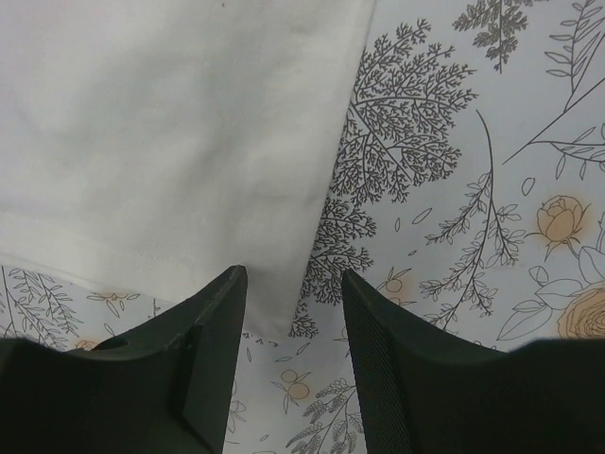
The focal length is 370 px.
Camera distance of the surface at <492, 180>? Depth: 135 mm.
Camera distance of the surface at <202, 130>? Depth: 135 mm.
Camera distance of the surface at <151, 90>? Depth: 130 mm.
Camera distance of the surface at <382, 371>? Depth: 80 mm.
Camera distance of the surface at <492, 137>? Depth: 129 mm.
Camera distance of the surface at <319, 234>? Depth: 150 mm.
